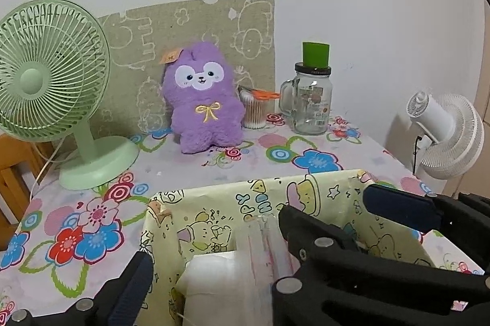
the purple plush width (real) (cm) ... 13
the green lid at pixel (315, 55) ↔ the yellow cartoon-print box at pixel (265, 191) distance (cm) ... 33
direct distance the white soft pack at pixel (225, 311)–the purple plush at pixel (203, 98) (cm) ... 35
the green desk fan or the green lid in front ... green desk fan
